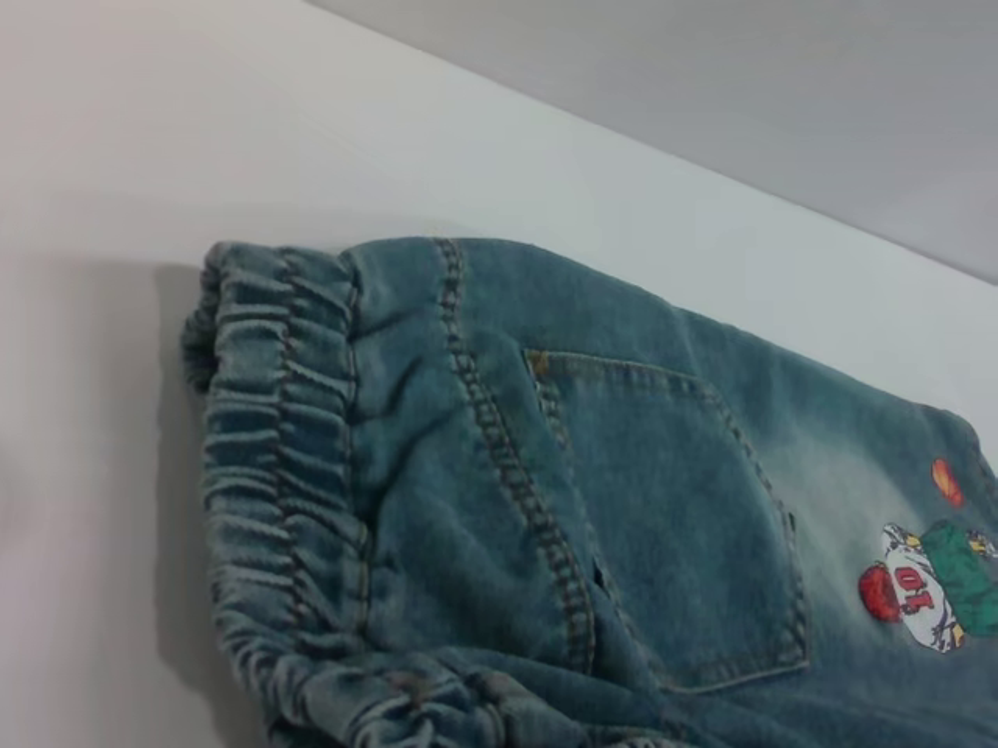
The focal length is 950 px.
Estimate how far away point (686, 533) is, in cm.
34.9
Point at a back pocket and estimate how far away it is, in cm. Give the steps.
Pixel: (691, 529)
Endpoints: (637, 365), (732, 683)
Size in pixels = sqrt((732 - 637)**2 + (683 - 365)**2) = 332 px
Real size ~ 12.2 cm
Distance from the camera = focal length * real size / size in pixels = 950 * 12.2 / 332 = 34.9 cm
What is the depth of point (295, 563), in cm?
22.9
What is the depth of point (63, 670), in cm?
20.2
